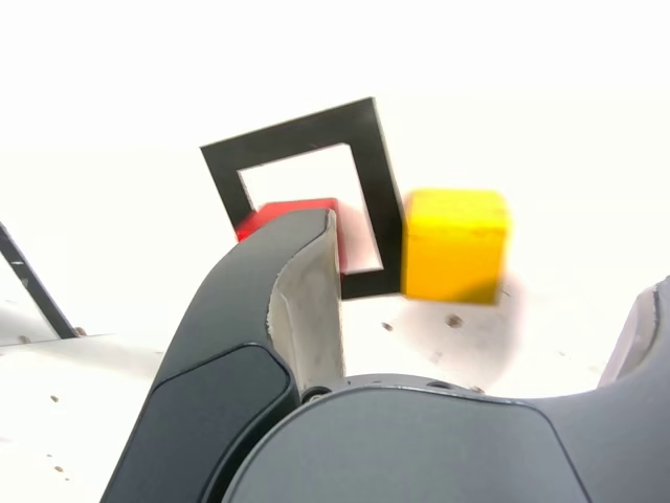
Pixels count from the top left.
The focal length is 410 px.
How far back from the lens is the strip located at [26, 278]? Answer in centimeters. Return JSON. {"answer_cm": 29.7}
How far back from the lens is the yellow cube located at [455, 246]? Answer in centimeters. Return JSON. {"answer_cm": 16.5}
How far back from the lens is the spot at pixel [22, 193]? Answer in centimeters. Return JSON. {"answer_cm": 26.1}
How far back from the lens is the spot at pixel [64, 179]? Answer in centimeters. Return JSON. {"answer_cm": 24.8}
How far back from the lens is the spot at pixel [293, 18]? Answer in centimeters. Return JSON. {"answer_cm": 17.9}
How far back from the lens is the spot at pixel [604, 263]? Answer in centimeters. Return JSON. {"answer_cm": 19.5}
